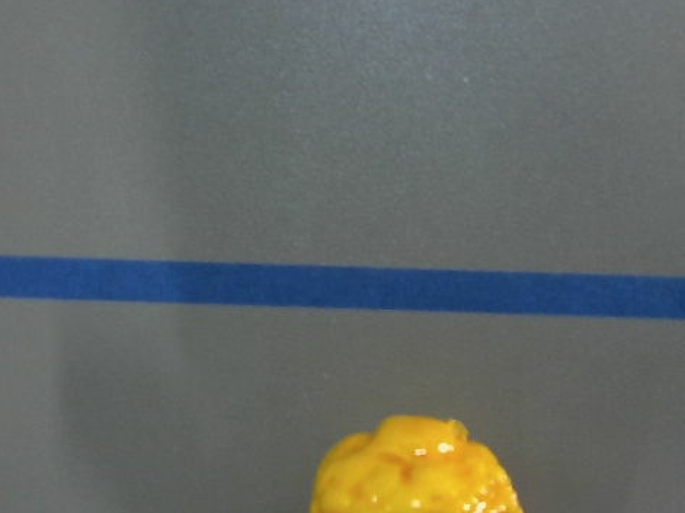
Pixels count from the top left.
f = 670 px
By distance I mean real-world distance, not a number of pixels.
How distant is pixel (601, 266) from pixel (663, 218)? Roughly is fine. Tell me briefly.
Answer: ~2 centimeters
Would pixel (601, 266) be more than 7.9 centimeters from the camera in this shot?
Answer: Yep
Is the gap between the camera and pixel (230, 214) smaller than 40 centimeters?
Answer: Yep
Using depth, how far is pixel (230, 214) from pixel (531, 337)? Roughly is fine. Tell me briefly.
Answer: It's about 8 centimeters.
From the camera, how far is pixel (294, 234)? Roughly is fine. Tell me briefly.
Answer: About 16 centimeters from the camera.
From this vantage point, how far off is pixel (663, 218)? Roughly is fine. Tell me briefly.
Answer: The camera is 16 centimeters from pixel (663, 218).
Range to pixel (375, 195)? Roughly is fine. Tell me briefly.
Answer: About 16 centimeters from the camera.
